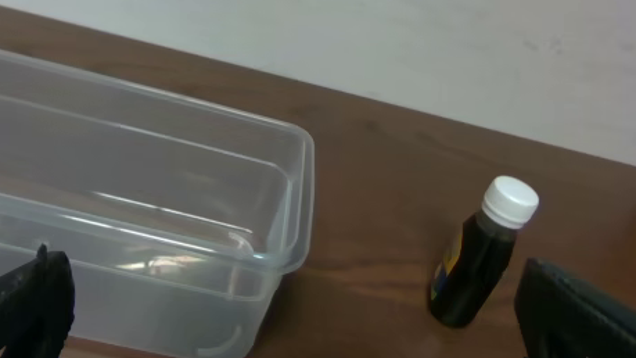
> If you cropped rows off the top of the photo one at a time, which of the white cap located at 511,197 or the dark bottle located at 474,261 would disappear first?
(A) the dark bottle
(B) the white cap
(B)
> Would turning the camera to the right make the white cap located at 511,197 drift toward the edge of the frame?
(A) yes
(B) no
(B)
> Suppose two copies of the dark bottle located at 474,261 slid sideways at the same speed in opposite directions. Which way, left or right, is the one that exits the photo first going?
(A) left
(B) right
(B)
> If I draw an arrow from the gripper to the white cap located at 511,197, does it point left or right?
(A) right
(B) left
(A)
